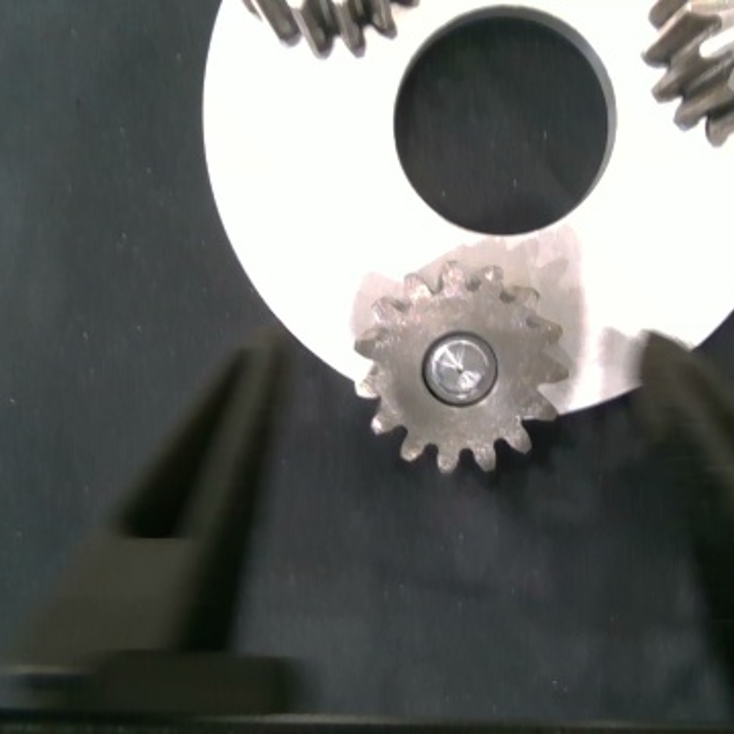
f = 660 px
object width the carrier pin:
1.4cm
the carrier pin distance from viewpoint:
12.6cm
